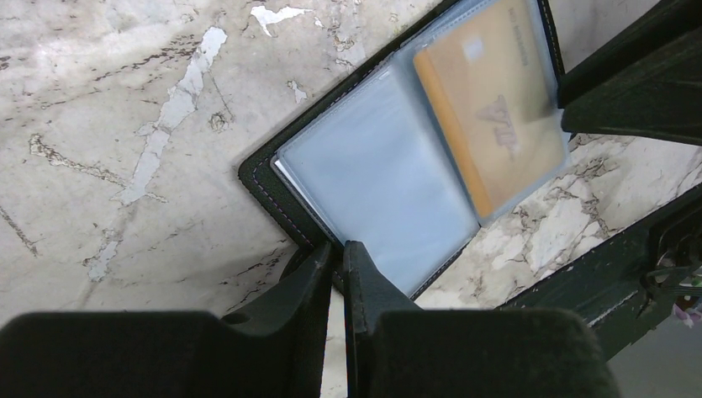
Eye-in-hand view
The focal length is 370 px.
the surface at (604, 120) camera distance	14.7 centimeters
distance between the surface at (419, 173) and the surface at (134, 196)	10.8 centimeters
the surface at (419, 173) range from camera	15.8 centimeters
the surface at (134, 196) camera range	11.8 centimeters
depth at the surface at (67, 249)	11.4 centimeters
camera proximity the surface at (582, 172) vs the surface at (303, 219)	The surface at (303, 219)
